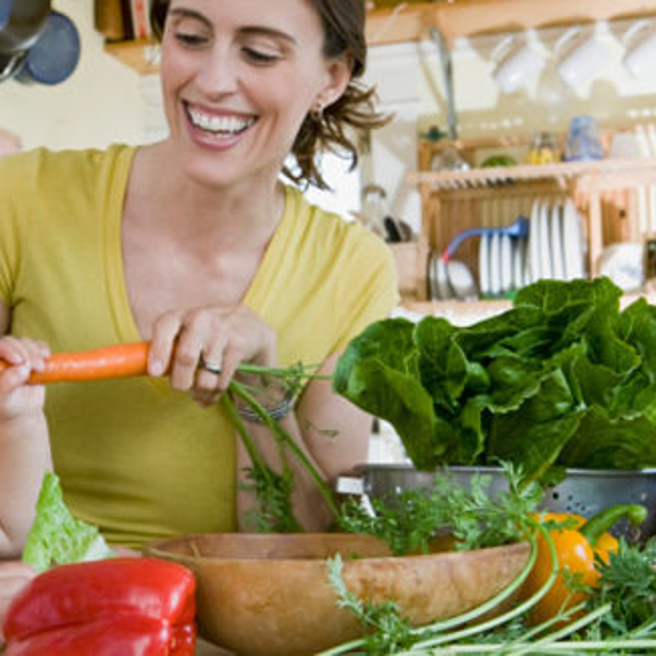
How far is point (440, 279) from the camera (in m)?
4.34
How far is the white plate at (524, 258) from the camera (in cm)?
426.2
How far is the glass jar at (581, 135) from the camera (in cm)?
421.5
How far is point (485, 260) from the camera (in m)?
4.29
